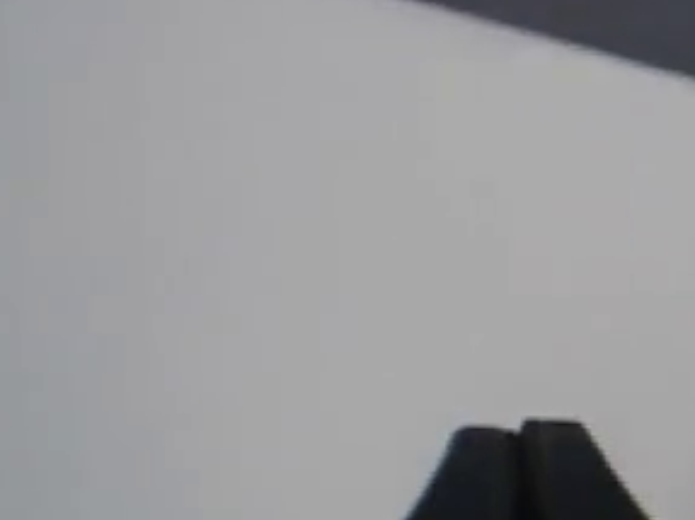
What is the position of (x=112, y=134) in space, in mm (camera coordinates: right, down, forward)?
(-108, -59, 579)

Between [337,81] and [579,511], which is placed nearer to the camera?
[579,511]

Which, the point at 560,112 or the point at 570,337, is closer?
the point at 570,337

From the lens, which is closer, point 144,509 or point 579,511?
point 579,511

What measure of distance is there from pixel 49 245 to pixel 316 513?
0.170m

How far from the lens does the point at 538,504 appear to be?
0.316ft

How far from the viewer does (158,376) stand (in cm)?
49.1

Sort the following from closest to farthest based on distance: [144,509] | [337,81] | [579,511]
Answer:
[579,511], [144,509], [337,81]

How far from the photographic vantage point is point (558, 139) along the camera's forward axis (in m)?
0.613

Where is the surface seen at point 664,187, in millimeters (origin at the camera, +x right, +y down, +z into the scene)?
(162, -37, 595)

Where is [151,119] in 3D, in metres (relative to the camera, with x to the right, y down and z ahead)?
(-0.092, -0.067, 0.588)

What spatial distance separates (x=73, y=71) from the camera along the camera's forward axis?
60.6 centimetres

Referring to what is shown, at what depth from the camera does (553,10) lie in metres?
1.135

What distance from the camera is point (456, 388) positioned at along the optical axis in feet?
1.639

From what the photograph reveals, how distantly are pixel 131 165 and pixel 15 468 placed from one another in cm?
16.3

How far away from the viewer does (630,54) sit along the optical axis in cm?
114.4

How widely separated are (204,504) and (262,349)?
0.075m

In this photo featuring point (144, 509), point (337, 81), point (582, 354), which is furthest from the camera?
point (337, 81)

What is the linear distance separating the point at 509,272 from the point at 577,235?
4.4 centimetres

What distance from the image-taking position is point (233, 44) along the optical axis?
24.92 inches

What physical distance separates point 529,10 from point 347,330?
2.324 feet

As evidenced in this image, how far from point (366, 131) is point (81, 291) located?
164 millimetres

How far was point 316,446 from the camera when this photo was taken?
47.5cm
